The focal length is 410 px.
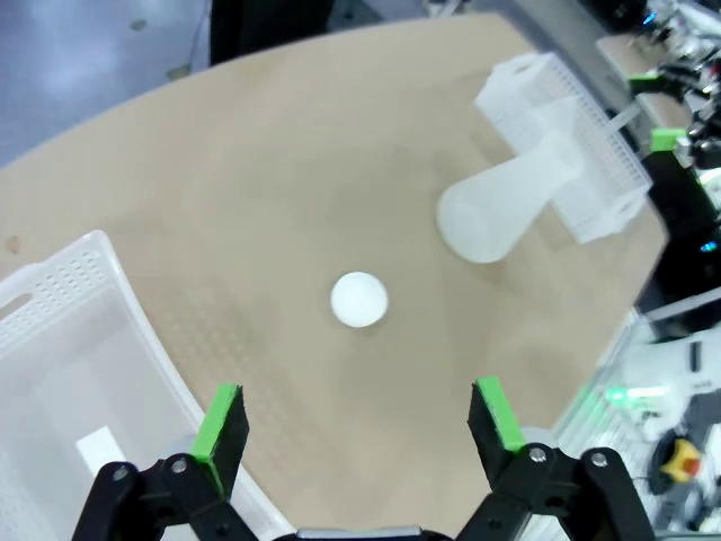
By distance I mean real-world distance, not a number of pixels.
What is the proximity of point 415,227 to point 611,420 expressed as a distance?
1.861 feet

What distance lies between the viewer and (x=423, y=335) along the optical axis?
41.1 centimetres

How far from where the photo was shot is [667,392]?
58.3cm

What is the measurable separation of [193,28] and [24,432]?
1.86 meters

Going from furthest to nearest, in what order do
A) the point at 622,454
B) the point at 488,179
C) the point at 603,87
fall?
1. the point at 603,87
2. the point at 622,454
3. the point at 488,179

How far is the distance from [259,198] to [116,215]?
0.474 ft

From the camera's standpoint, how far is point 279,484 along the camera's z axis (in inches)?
12.52

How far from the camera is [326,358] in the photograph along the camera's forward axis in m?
0.37

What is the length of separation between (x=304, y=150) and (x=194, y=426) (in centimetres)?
30.3

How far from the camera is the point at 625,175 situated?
594 millimetres

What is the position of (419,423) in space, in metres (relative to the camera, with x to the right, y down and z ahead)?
(0.059, 0.142, 0.380)

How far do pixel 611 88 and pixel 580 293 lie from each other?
3173mm

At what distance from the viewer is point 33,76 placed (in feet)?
3.83

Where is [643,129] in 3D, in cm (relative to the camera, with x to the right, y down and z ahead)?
(162.9, -85.3, 182.6)

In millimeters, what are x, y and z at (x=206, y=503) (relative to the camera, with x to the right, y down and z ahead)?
(-36, 53, 82)

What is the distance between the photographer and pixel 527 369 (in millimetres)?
444

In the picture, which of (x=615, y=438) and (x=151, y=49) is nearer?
(x=615, y=438)

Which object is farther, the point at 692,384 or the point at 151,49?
the point at 151,49

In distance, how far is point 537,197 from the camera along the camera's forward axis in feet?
1.22

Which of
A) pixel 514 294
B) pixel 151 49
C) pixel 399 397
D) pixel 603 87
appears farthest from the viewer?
pixel 603 87

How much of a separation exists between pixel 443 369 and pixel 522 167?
0.22 metres

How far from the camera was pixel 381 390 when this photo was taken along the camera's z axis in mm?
377

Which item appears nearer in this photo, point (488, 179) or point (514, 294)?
point (488, 179)
